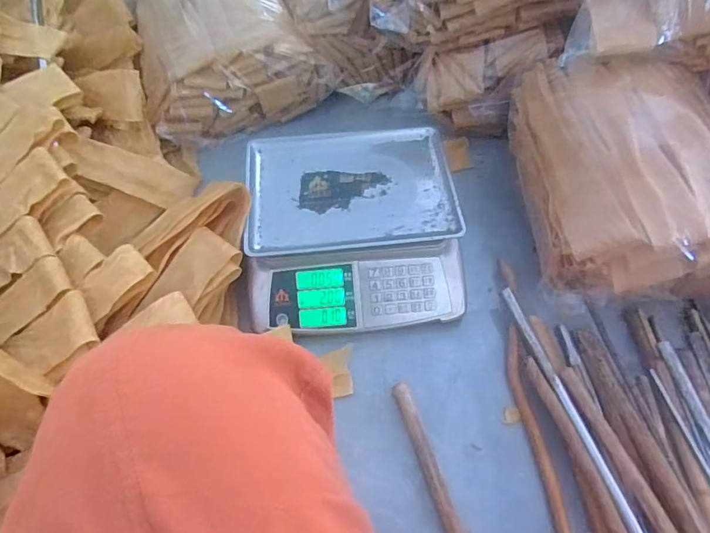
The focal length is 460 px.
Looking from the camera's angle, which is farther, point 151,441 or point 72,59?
point 72,59

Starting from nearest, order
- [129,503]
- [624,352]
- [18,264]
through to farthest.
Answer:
[129,503] → [18,264] → [624,352]

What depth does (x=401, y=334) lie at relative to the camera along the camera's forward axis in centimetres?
74.8

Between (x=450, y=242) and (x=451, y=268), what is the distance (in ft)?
0.14

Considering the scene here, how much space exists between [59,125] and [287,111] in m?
0.42

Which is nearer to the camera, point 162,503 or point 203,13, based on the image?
point 162,503

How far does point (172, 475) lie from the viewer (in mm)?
189

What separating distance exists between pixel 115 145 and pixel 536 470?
0.90m

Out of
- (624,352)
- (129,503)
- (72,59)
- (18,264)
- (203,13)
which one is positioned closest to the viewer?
(129,503)

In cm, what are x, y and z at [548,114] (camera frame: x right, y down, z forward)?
(30.5, -24.0, 72.8)

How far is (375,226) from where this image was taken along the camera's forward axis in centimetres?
74.0

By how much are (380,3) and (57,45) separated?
0.62 m

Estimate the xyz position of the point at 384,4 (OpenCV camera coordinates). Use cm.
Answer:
(5.0, -44.3, 78.4)

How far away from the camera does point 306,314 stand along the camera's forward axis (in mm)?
724

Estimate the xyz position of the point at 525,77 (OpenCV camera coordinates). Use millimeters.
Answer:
(292, -323, 792)

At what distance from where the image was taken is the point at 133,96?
0.84 metres

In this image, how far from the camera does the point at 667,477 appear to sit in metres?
0.58

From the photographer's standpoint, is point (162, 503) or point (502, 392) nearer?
point (162, 503)

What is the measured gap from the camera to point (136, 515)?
18.3cm

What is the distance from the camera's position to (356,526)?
23.8 cm

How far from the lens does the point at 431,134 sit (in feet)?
2.69

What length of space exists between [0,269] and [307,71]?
0.61 metres

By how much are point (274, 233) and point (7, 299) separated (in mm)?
370
